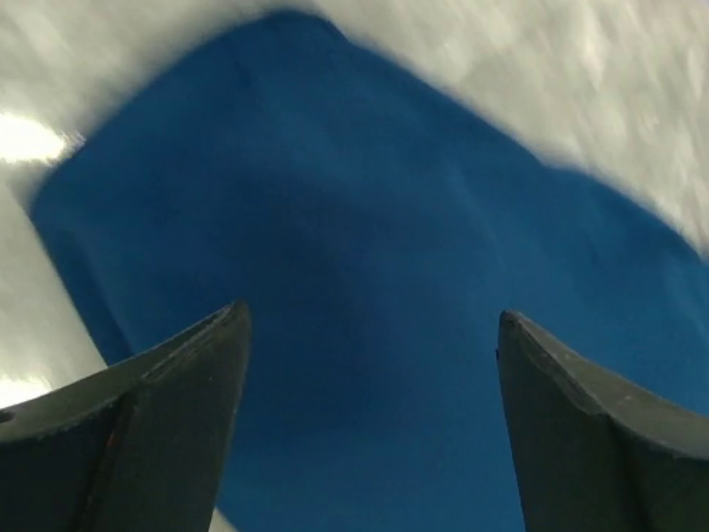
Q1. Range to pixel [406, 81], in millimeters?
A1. 302

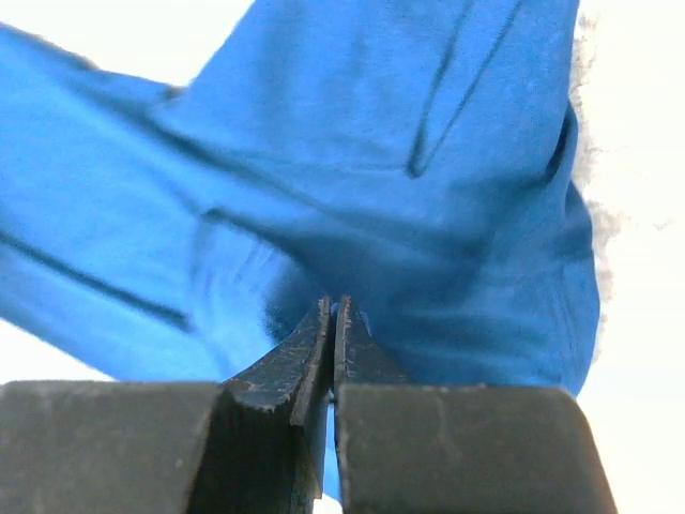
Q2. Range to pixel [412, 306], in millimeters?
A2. 205

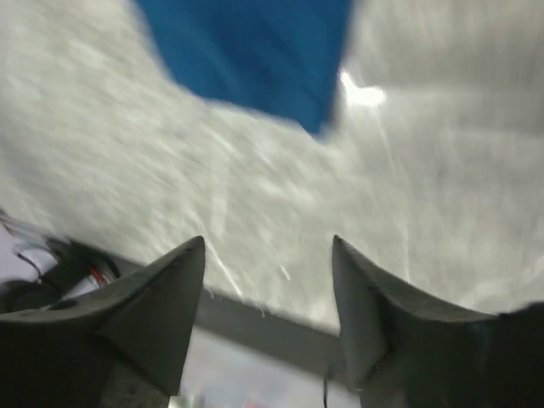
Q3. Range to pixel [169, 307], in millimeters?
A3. 102

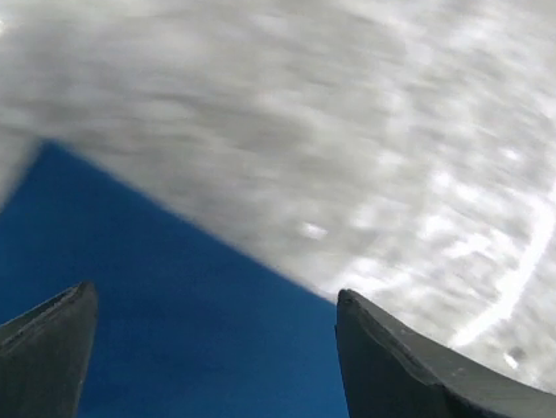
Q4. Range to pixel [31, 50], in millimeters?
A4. 163

